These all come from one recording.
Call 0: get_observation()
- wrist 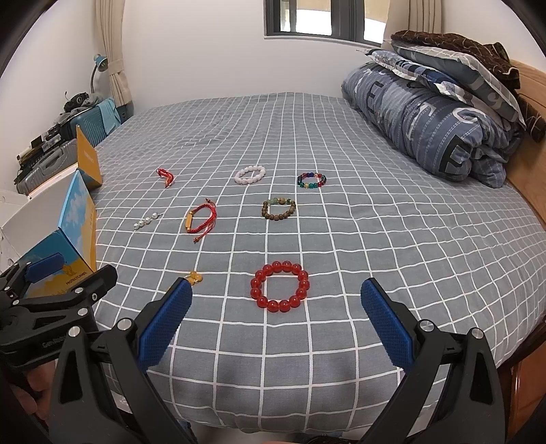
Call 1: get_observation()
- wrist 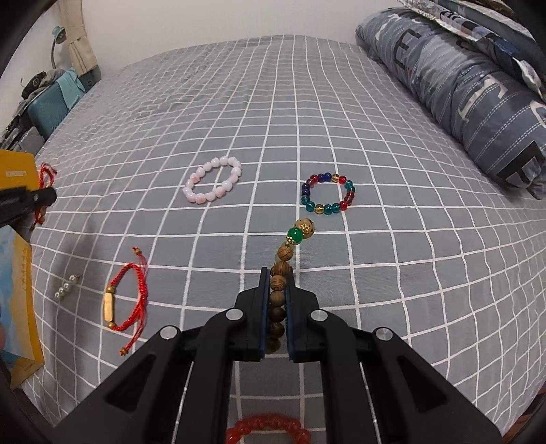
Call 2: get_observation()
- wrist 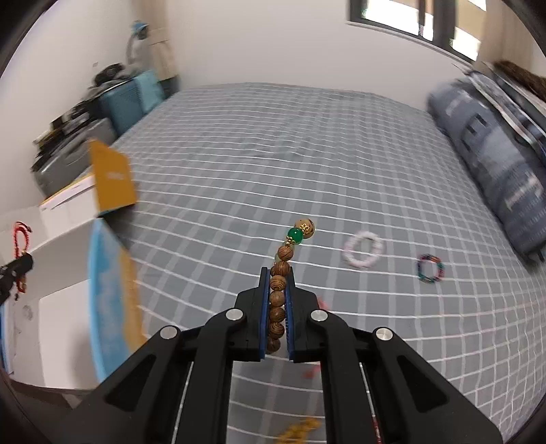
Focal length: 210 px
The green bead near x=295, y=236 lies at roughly thirteen centimetres from the camera.
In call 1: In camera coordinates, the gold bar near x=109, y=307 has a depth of fourteen centimetres.
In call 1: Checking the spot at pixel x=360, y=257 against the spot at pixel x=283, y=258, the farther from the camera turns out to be the spot at pixel x=360, y=257.
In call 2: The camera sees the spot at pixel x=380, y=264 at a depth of thirty-one centimetres.
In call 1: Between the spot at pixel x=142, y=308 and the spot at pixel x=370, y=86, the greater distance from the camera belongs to the spot at pixel x=370, y=86.
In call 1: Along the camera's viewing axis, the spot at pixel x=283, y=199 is twenty-three centimetres out.
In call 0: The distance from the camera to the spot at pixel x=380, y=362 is seventeen centimetres.
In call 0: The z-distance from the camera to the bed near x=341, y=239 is thirty-one centimetres.
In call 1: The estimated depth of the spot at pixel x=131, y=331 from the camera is fourteen centimetres.
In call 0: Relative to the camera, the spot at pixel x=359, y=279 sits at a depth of twenty-six centimetres.
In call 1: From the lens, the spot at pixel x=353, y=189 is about twenty-three centimetres away.
